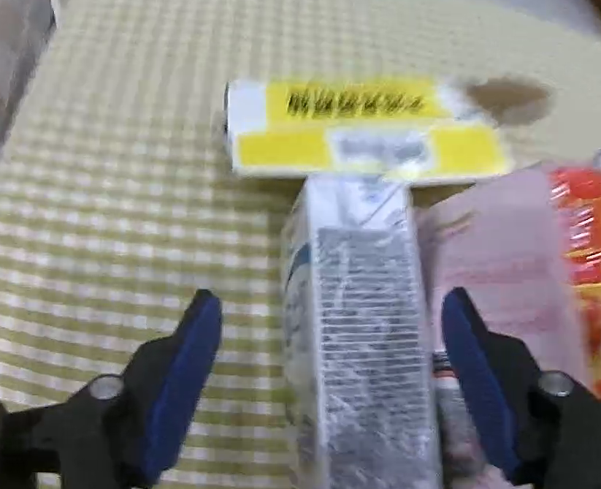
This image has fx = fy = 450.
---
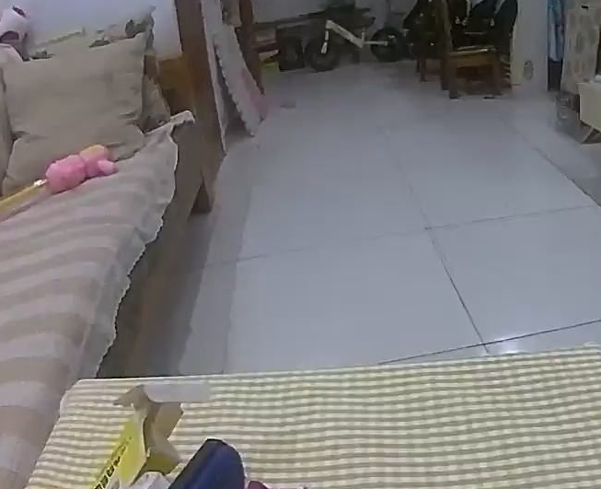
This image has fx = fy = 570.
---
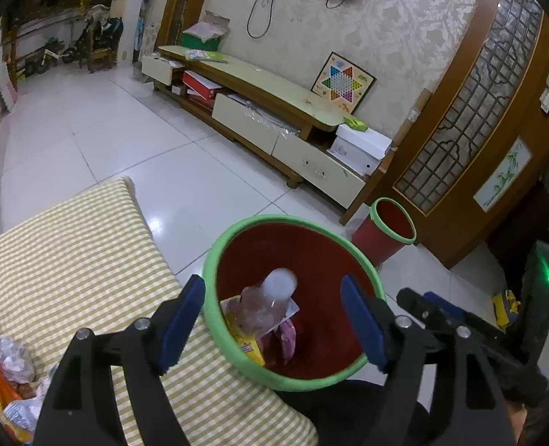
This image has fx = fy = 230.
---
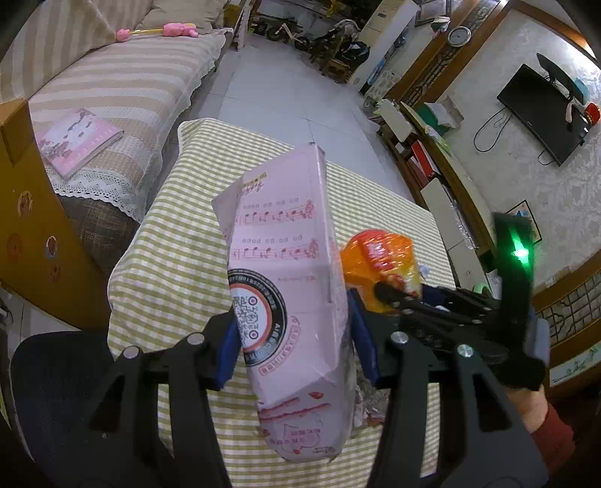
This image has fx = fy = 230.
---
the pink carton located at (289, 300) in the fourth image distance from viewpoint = 94 mm
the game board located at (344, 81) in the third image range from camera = 1038 mm
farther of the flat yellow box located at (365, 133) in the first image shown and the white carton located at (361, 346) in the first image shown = The flat yellow box
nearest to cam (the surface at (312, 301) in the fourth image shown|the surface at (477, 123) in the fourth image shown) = The surface at (312, 301) in the fourth image shown
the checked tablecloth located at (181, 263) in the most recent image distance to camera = 189 mm
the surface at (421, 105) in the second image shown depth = 2985 mm
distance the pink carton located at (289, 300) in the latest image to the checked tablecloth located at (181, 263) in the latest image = 140 mm
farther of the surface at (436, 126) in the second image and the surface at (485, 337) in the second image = The surface at (436, 126) in the second image
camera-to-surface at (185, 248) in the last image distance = 199 mm
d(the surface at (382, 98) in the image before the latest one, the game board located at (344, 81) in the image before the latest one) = 232 mm
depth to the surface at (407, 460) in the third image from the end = 397 mm
